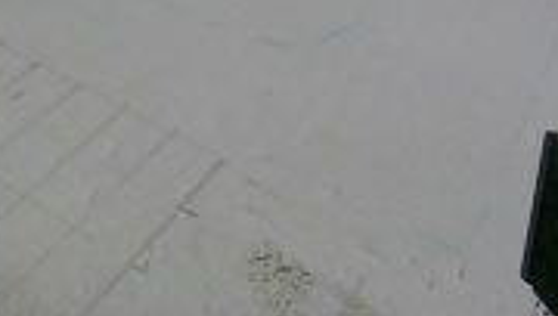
Question: From the camera, how far is the spot at pixel (x=531, y=51)?
A: 15.2 cm
B: 27.5 cm
Answer: B

Question: Which of these is closer to the viewer: the spot at pixel (x=103, y=221) or the mat at (x=302, y=7)?
A: the spot at pixel (x=103, y=221)
B: the mat at (x=302, y=7)
Answer: A

Question: Find the distance between the spot at pixel (x=203, y=32) and the camera.
A: 98.6 cm
B: 25.6 cm
C: 50.2 cm
Answer: B

Question: How far away does the spot at pixel (x=376, y=23) sit from the point where this was shot?
A: 13.8 cm
B: 27.5 cm
C: 54.9 cm
D: 6.9 cm
Answer: B

Question: the depth at the spot at pixel (x=13, y=283)?
A: 17.0 cm
B: 9.1 cm
C: 31.9 cm
Answer: A

